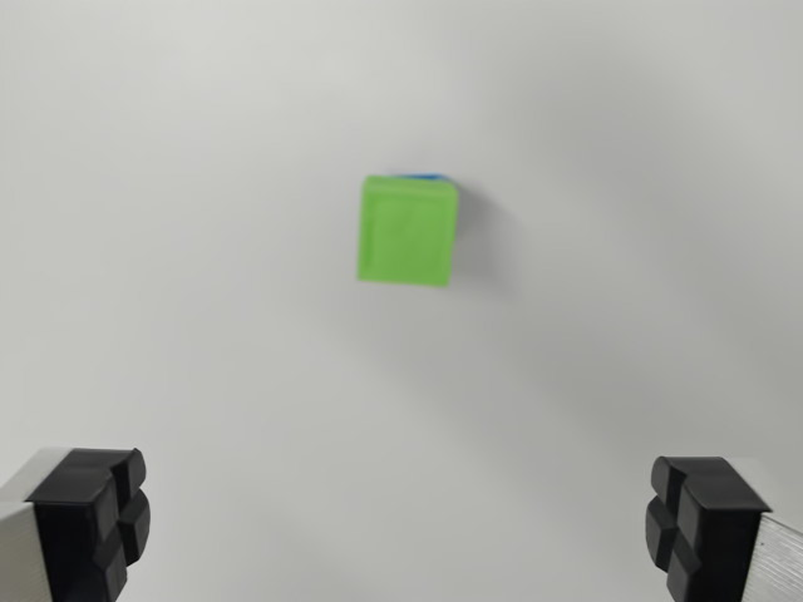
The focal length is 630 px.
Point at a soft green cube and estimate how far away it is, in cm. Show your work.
Location: (408, 225)
Edge pixels: (362, 227), (454, 233)
Size in pixels = √((454 − 362)² + (233 − 227)²) = 92 px
True size ≈ 5.3 cm
Depth = focal length × true size / size in pixels = 630 × 5.3 / 92 = 36.3 cm
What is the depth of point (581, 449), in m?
0.51
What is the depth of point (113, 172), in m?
0.45
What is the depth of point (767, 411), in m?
0.50
